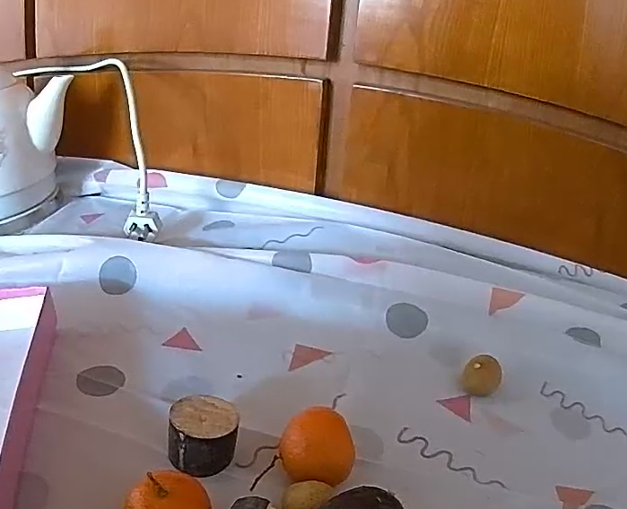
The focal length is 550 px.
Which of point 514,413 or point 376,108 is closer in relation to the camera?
point 514,413

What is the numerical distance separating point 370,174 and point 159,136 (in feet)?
0.769

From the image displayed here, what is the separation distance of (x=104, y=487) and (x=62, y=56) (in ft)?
1.751

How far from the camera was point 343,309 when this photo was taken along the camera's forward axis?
40.7 centimetres

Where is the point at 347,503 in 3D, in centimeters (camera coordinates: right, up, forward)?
(1.4, -10.4, 21.5)

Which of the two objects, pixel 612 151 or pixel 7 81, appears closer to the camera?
pixel 612 151

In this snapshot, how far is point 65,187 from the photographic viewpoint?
1.956 feet

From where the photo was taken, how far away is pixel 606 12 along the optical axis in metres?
0.403

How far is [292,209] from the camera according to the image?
1.775ft

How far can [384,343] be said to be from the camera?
0.384m

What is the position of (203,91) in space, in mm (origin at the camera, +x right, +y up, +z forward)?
(-113, 174, 555)

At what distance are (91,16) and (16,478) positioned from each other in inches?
20.24

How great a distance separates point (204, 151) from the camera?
581 mm

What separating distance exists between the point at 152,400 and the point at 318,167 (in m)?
0.316

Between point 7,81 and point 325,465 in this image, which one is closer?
point 325,465

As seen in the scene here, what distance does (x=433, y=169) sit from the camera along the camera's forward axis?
20.26 inches

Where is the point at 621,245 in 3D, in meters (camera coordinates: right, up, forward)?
(0.294, 0.022, 0.477)

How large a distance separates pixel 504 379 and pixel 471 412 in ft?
0.161

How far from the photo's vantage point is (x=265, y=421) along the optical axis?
304 millimetres

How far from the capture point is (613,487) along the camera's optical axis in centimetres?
27.6

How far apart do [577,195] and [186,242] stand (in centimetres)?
36.4

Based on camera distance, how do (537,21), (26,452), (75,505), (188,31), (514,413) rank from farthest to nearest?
(188,31), (537,21), (514,413), (26,452), (75,505)

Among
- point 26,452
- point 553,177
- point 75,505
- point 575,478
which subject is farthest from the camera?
point 553,177
